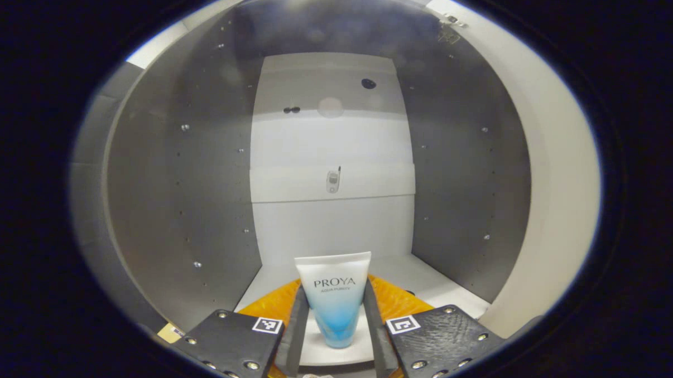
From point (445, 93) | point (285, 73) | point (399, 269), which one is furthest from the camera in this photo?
point (285, 73)

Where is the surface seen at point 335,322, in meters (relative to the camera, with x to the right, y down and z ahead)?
(-0.001, 0.119, 0.102)

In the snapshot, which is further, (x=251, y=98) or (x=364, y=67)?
(x=364, y=67)

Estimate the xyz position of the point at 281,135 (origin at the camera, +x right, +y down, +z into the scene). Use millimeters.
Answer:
(-117, -131, 353)

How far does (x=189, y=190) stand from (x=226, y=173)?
0.102 meters

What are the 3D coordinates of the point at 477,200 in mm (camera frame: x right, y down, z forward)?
(203, 19, 196)

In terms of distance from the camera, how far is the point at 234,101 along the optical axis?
246 millimetres

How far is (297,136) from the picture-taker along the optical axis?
357 millimetres

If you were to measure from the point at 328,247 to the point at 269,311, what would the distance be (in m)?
0.288

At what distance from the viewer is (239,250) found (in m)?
0.255

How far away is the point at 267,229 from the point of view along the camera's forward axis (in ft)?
1.130

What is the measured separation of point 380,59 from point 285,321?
2.062 feet

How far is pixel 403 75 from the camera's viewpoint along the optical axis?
0.351 metres

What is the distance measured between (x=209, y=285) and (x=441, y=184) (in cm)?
40.1

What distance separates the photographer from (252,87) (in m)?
0.317

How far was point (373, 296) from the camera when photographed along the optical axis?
99 millimetres

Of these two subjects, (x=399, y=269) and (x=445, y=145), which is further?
(x=399, y=269)

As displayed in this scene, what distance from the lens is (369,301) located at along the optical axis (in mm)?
94

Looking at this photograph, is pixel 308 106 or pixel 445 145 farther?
pixel 308 106

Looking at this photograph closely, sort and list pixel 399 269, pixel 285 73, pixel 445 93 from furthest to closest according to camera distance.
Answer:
pixel 285 73
pixel 399 269
pixel 445 93

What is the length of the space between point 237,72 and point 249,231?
13.88 inches

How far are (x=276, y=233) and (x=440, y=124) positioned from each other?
40.6cm

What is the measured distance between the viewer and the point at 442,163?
11.02 inches
